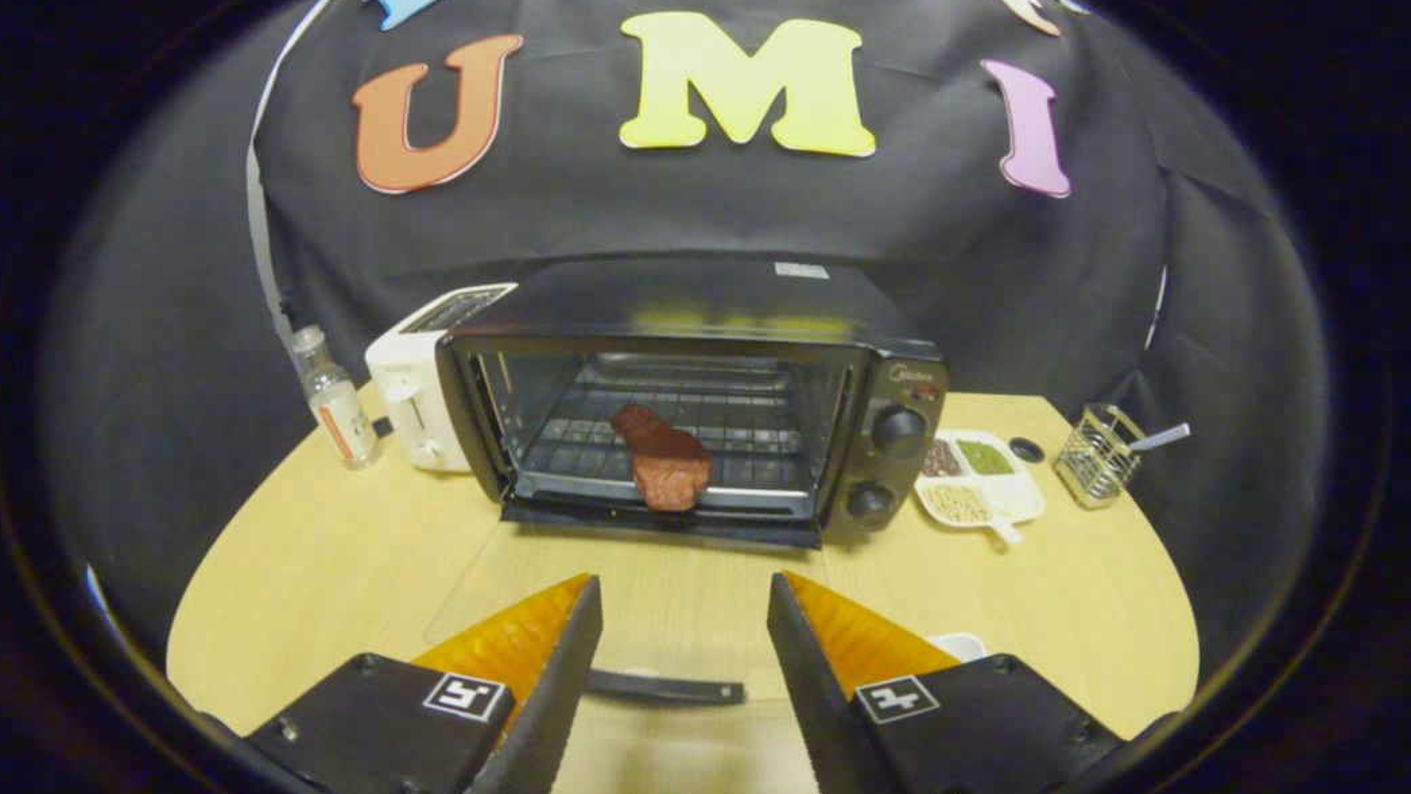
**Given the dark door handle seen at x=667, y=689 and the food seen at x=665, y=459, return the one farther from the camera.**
the food

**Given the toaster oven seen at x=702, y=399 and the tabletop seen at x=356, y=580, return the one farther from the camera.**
the toaster oven

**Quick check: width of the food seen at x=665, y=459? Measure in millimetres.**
59 millimetres

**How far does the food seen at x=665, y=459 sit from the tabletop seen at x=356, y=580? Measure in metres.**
0.310 metres

